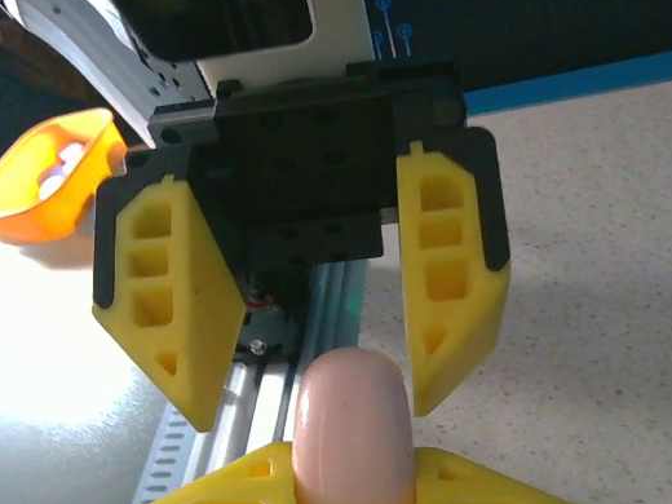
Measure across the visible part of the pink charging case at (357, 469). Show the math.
Actual size ≈ 1.8 cm
Edge pixels: (294, 471), (414, 469)
Apparent size = √((414 − 294)² + (471 − 469)²) = 120 px
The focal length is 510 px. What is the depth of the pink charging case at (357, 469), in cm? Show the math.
Distance = focal length × actual size ÷ apparent size = 510 × 1.8 ÷ 120 = 7.7 cm
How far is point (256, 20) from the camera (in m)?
0.114
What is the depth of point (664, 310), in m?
0.378
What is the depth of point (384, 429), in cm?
7.8
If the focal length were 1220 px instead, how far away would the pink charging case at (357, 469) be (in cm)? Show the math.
Distance = focal length × actual size ÷ apparent size = 1220 × 1.8 ÷ 120 = 18.3 cm
